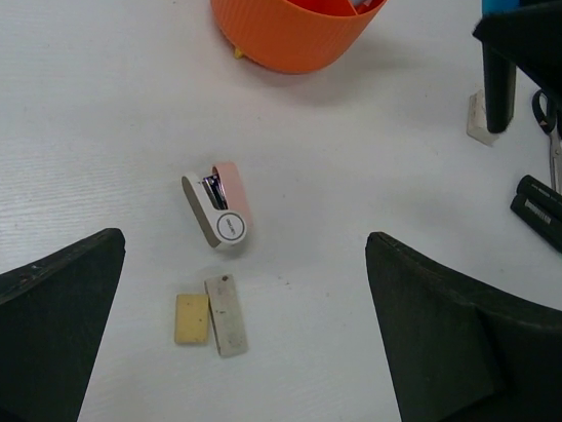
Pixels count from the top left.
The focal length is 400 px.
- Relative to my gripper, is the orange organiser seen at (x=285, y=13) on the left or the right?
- right
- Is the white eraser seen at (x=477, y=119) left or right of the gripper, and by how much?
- 24.1cm to the right
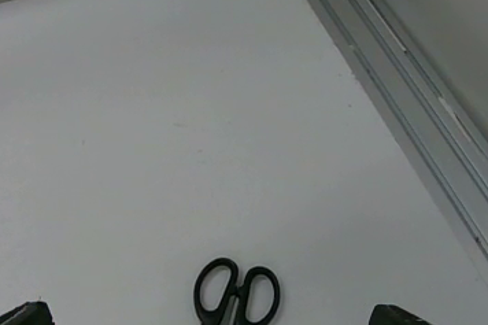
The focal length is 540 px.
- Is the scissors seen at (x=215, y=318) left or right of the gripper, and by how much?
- 0.6cm to the right
